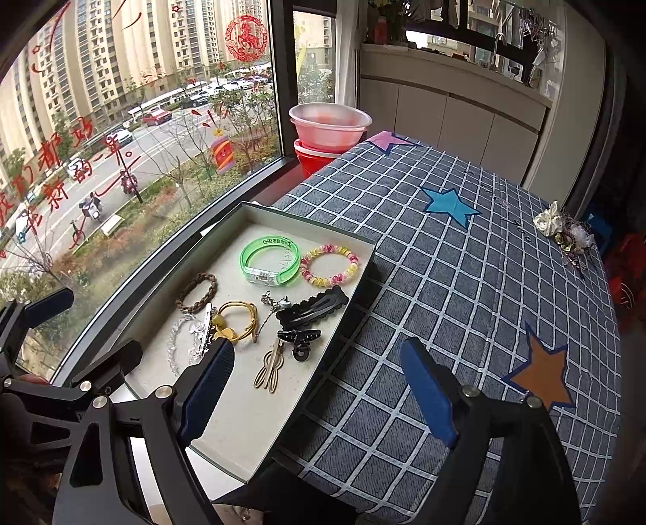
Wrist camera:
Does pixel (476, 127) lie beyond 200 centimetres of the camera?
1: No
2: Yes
1: No
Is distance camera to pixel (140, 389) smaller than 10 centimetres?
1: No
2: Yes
1: No
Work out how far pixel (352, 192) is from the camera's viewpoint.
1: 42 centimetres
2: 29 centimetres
1: 42 centimetres
